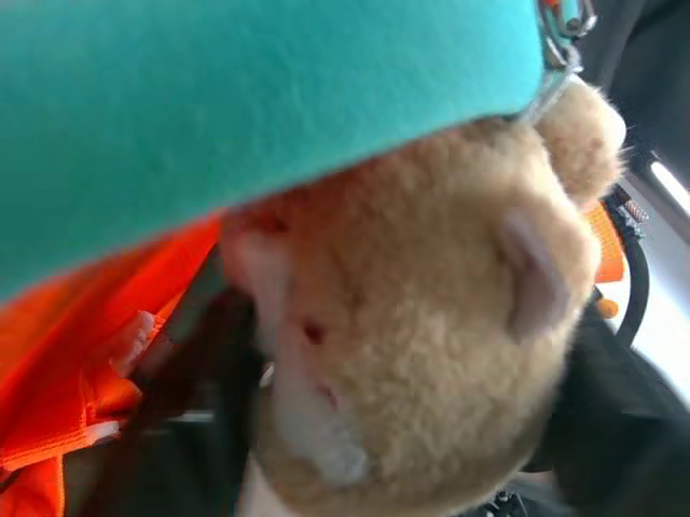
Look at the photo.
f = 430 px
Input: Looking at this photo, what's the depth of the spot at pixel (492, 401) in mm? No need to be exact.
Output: 61 millimetres
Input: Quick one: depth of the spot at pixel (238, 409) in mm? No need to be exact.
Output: 69 millimetres
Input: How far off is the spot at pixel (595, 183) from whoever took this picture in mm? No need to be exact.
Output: 81 millimetres
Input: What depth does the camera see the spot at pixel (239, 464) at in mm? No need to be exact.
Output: 71 millimetres
